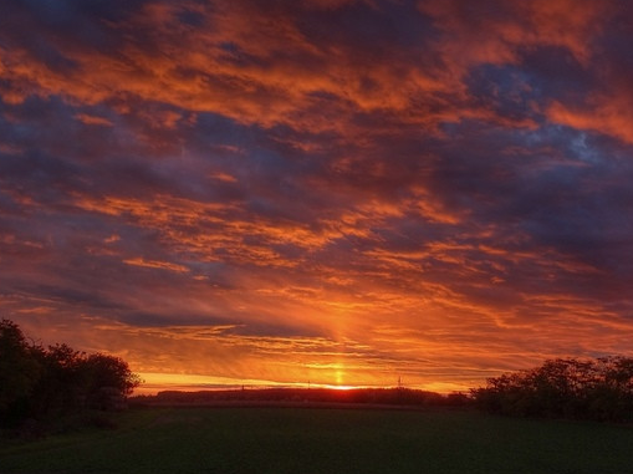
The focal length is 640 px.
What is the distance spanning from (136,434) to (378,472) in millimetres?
33366

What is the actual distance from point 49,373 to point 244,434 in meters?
21.4

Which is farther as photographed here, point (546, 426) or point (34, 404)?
point (546, 426)

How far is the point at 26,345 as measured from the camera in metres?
59.4

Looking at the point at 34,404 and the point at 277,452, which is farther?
the point at 34,404

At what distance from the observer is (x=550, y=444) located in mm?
51576

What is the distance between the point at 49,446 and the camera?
156ft

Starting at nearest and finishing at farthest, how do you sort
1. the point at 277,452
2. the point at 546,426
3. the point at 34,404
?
the point at 277,452 → the point at 34,404 → the point at 546,426

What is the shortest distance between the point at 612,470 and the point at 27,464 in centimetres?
3185

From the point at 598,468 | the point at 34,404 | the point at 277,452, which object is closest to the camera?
the point at 598,468

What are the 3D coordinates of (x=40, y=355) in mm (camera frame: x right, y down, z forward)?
(-26819, 11368, 65670)

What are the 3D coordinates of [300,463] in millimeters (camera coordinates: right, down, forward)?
(-826, 12893, 37982)

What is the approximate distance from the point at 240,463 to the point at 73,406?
146 ft

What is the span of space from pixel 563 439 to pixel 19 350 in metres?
47.0

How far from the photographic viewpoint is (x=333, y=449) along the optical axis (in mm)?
46096

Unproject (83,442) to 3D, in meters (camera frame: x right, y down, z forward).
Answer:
(-17.72, 15.62, 51.94)

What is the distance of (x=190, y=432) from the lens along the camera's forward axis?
63.5m

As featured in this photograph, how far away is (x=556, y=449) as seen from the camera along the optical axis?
47.4 m

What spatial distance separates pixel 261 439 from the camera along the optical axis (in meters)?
54.1

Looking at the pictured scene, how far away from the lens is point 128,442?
52.9 m

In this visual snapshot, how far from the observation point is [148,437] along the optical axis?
189ft

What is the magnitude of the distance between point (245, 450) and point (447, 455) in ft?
44.3

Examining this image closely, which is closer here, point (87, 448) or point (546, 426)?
point (87, 448)
